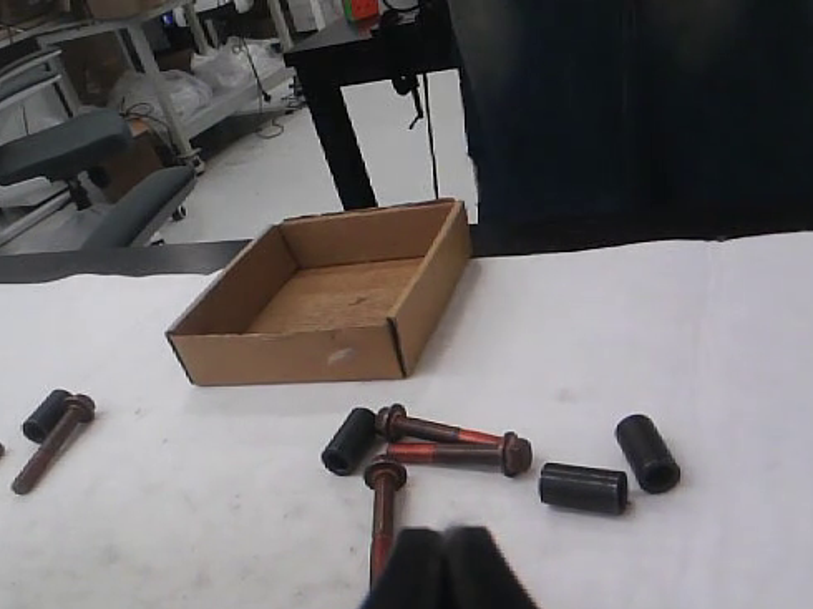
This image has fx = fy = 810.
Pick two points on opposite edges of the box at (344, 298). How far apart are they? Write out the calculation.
Physical size ~ 17.5 cm
Edges: (179, 319), (456, 284)
Apparent size = sqrt((456 - 179)**2 + (319 - 284)**2) = 279 px
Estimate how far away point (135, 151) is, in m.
3.392
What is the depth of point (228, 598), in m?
0.352
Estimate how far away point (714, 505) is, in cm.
32.7
